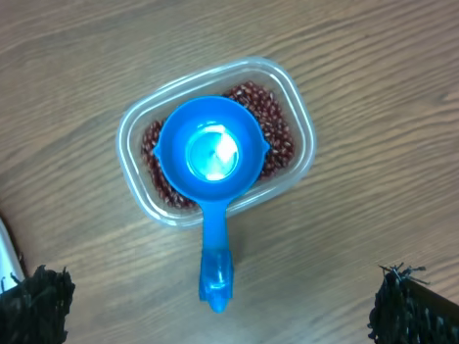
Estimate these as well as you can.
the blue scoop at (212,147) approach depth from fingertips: 206 mm
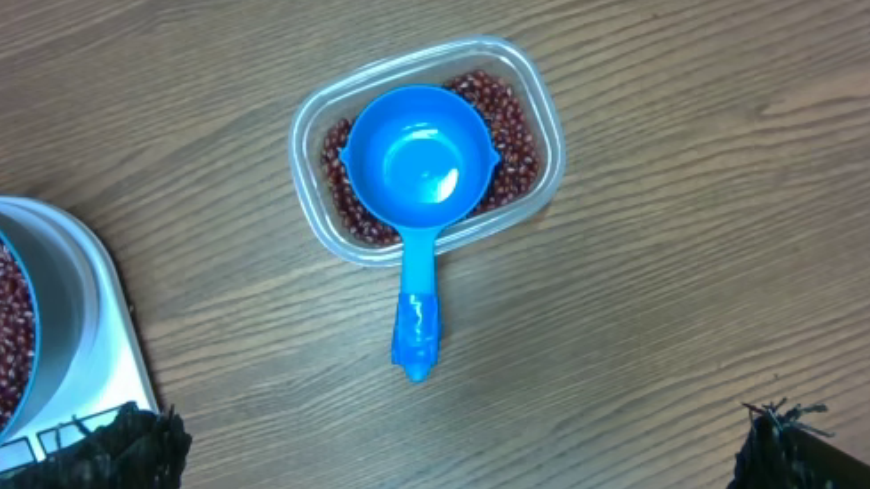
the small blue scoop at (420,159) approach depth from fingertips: 295 mm
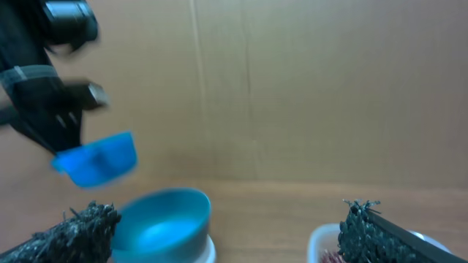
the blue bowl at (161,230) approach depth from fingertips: 241 mm
